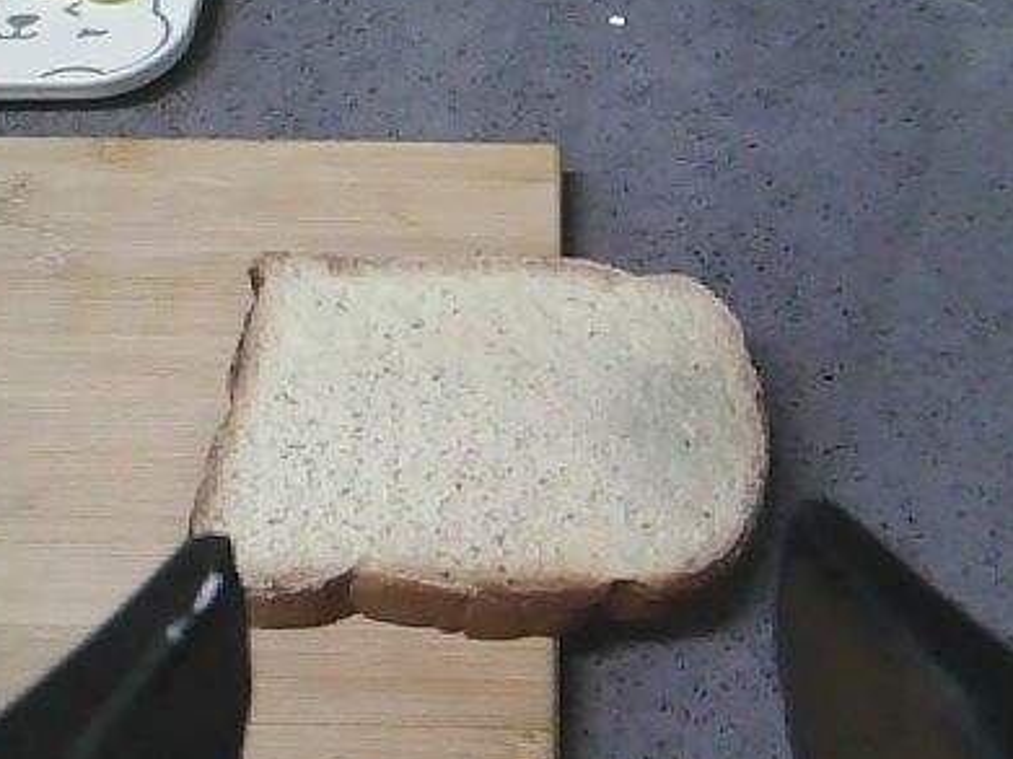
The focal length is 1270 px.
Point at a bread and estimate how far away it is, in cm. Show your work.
Location: (485, 444)
Edge pixels: (217, 433), (766, 459)
Apparent size = √((766 − 217)² + (459 − 433)²) = 550 px
Real size ≈ 13.6 cm
Distance from the camera = focal length × real size / apparent size = 1270 × 13.6 / 550 = 31.4 cm
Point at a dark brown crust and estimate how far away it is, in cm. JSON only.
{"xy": [524, 607], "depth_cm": 28.9}
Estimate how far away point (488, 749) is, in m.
0.280
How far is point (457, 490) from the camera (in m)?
0.306
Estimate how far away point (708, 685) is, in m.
0.305
